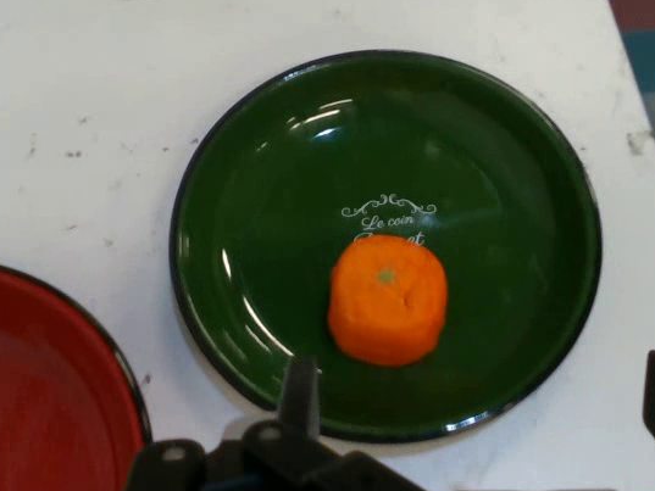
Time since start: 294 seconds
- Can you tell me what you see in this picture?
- I see an orange, fruit-like object on a shiny green plate with a dark rim, with part of a red dish beside it on a scuffed white surface.
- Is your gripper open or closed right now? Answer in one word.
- Open
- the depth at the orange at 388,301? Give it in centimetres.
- 35.4 centimetres
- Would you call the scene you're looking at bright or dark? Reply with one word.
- Bright
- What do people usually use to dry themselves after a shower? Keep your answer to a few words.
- A towel
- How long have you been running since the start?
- 294 seconds
